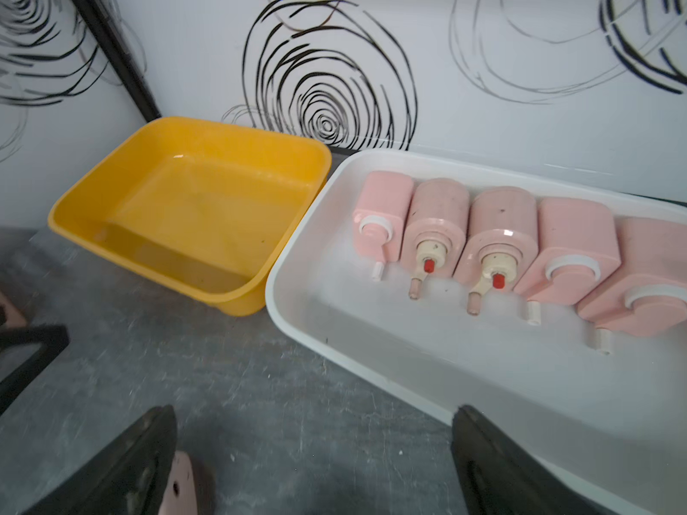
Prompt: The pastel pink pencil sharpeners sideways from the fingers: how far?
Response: Just about 0.214 m right.

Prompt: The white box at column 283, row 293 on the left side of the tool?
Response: yes

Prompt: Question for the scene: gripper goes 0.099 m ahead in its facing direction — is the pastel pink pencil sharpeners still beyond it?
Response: yes

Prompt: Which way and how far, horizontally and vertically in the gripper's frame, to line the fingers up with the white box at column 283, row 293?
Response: Go 0.031 m left and 0.071 m down.

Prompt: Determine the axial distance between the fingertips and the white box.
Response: Approximately 0.178 m.

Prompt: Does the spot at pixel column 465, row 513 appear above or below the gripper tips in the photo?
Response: In the photo, the spot at pixel column 465, row 513 is below the gripper tips.

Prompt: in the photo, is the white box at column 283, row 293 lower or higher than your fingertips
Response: The white box at column 283, row 293 is higher in the photo.

